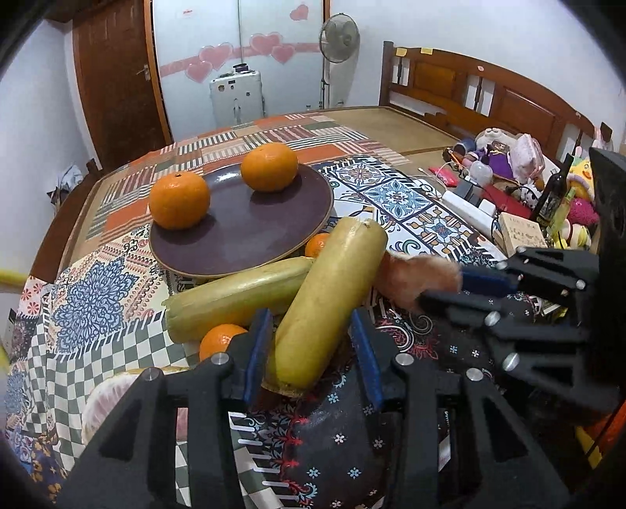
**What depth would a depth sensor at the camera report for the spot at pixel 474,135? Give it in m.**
0.964m

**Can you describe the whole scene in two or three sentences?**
A black gripper with blue-lined fingers reaches over patterned cloths where long green vegetables and orange fruits lie, with a dark plate holding two of the fruits. Behind it are a wooden headboard, a pile of colorful items including toys, and a standing fan. A brown door and pale panels with pink hearts are at the back of the room.

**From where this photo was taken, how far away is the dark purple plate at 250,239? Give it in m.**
0.214m

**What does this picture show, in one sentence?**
It shows a gripper over a patterned cloth with long green vegetables, orange fruits and a dark round plate in a bedroom-like room.

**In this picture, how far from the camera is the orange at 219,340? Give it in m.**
0.120m

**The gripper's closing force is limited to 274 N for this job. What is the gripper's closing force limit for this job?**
The closing force limit is 274 N.

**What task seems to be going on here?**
The gripper seems to be picking up produce, perhaps to put it on the plate.

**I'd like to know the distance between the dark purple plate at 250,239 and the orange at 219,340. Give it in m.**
0.112m

